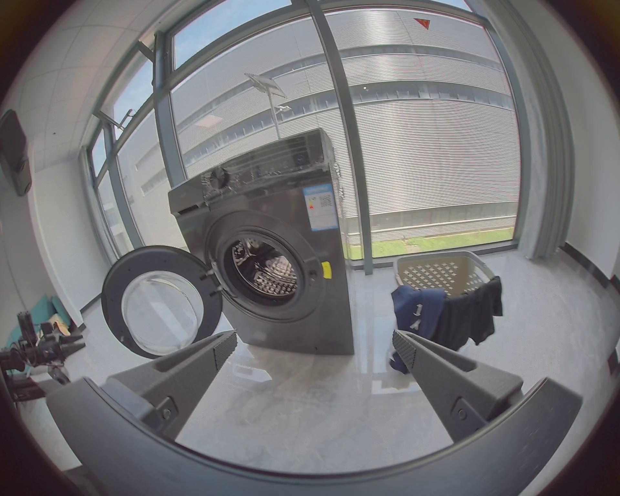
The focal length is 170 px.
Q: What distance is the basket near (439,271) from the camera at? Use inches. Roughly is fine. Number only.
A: 25
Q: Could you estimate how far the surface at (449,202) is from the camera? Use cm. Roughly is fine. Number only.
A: 99
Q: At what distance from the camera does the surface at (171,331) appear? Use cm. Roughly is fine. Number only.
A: 45
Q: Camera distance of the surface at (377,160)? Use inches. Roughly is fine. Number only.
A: 39
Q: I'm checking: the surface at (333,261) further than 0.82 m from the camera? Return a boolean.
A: False
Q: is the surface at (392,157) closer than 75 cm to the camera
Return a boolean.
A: False
